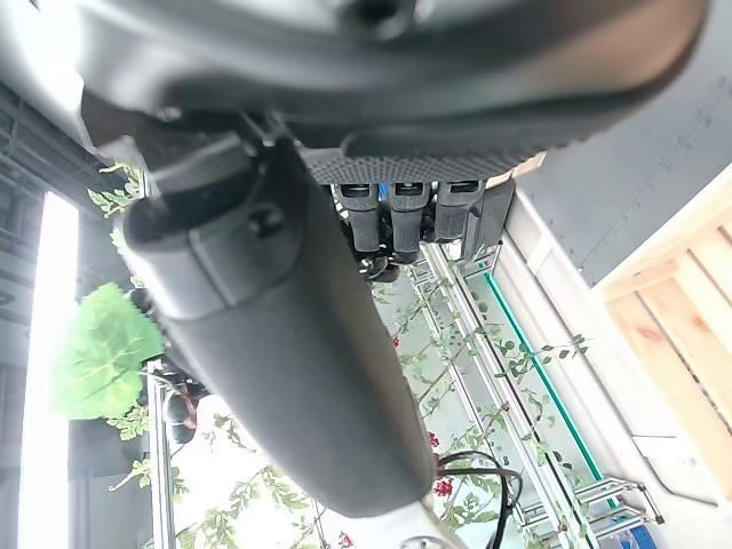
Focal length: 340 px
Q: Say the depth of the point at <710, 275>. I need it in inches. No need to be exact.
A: Approximately 20 in.
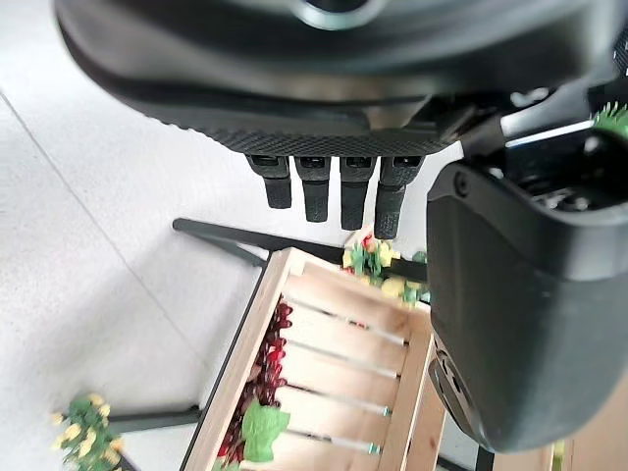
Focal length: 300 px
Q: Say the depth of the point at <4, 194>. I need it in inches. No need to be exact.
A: Approximately 18 in.
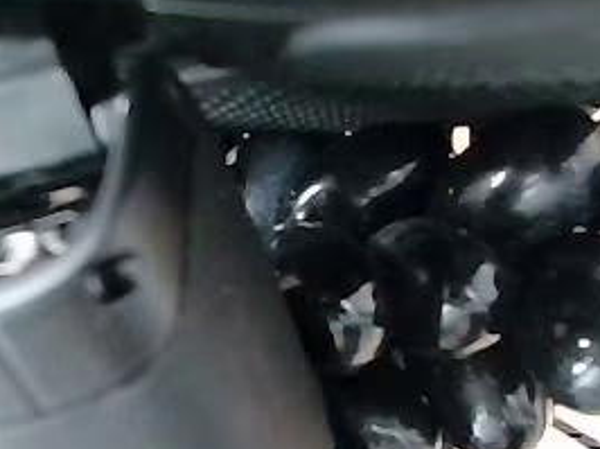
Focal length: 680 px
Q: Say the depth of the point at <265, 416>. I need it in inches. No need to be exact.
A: Approximately 2 in.
